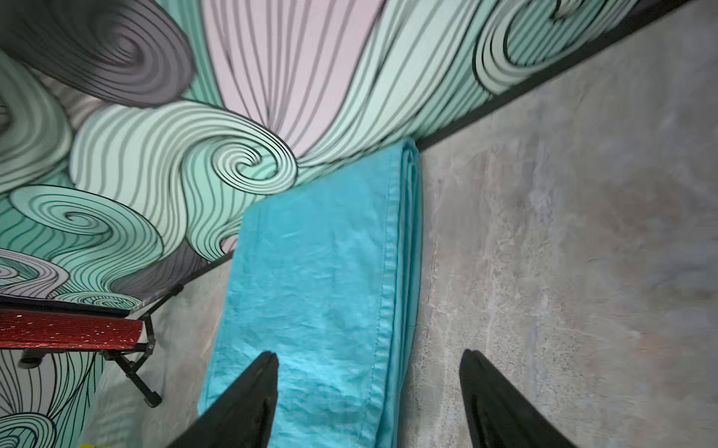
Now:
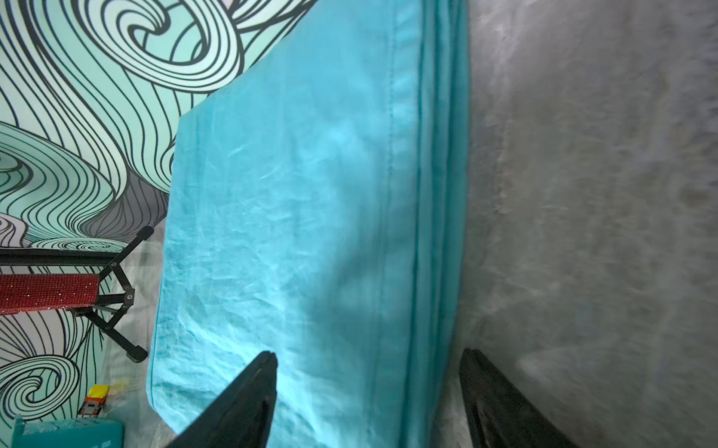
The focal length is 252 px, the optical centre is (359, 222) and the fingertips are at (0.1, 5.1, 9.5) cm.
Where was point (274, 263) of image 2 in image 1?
[318, 302]
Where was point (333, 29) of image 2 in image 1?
[357, 184]
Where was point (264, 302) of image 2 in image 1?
[309, 326]
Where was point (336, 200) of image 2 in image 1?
[357, 268]
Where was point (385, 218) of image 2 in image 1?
[382, 278]
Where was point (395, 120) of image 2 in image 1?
[387, 234]
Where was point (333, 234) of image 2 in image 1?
[354, 285]
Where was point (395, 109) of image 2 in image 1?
[387, 229]
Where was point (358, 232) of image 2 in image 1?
[368, 284]
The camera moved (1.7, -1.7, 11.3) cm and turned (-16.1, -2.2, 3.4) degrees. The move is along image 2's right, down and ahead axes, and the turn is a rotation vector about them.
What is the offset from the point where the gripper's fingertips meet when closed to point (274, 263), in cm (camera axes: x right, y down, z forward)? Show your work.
Match in image 1: (318, 302)
Lens distortion: small
With the camera's turn undone = (318, 302) rotated by (16.1, 2.2, -3.4) degrees = (332, 230)
Disparity in x = 332 - 274 = 58 px
Pixels from centre = 332 - 359 = -27 px
Depth = (focal length * move right - pixels from centre * move ahead) / disparity = (252 * 1.7 - (-27) * 11.3) / 58 = (428.4 - (-305.1)) / 58 = 733.5 / 58 = 12.6 cm
Right of the camera: about -4.3 cm
Down from the camera: about 1.9 cm
From the fingertips = (right, down, depth) - fingertips = (-4.3, 1.9, 12.6) - (0.1, 5.1, 9.5) = (-4.4, -3.2, 3.1) cm
Between the fingers? no
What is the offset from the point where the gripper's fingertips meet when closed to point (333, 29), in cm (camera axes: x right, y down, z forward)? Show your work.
Match in image 1: (357, 184)
Lens distortion: small, but non-square pixels can throw off triangulation
Estimated depth: about 12.6 cm
Right of the camera: about -1.4 cm
Down from the camera: about -9.0 cm
From the fingertips = (right, down, depth) - fingertips = (-1.4, -9.0, 12.6) - (0.1, 5.1, 9.5) = (-1.5, -14.1, 3.1) cm
Between the fingers? no
